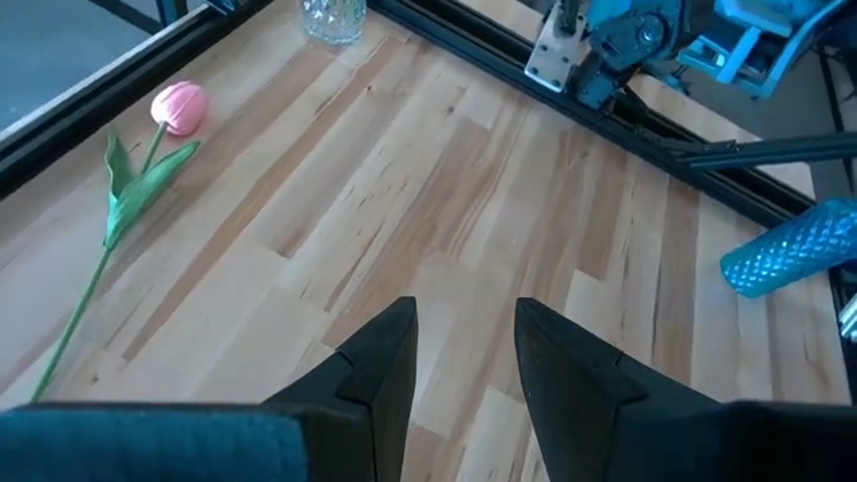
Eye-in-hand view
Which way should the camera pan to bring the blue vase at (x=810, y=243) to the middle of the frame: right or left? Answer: Right
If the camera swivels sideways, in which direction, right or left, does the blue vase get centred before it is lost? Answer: Right
